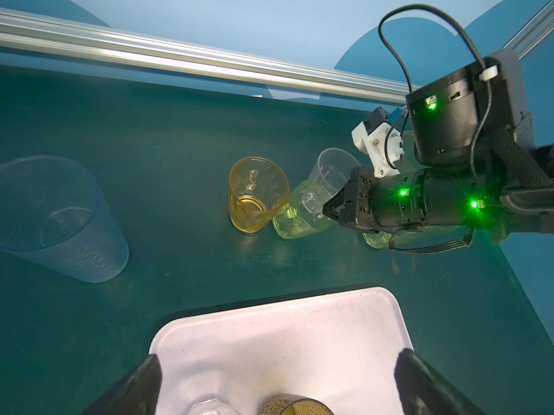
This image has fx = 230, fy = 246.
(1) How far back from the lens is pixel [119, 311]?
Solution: 10.8in
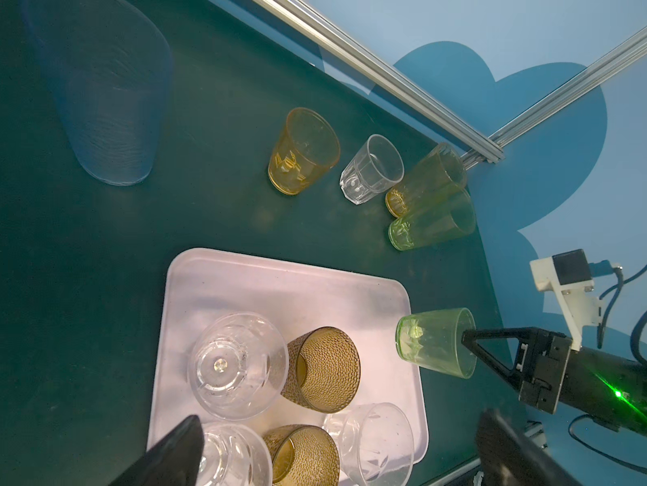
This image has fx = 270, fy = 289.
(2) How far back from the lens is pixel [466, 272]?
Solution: 25.2in
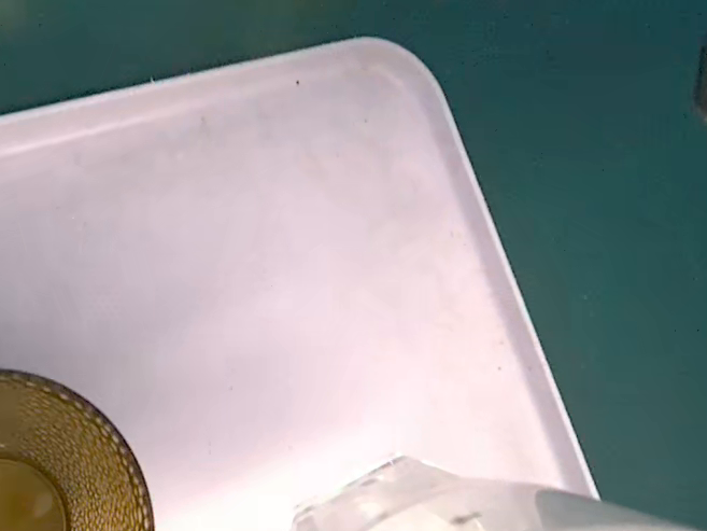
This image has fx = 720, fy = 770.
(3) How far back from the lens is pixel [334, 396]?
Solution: 11.7in
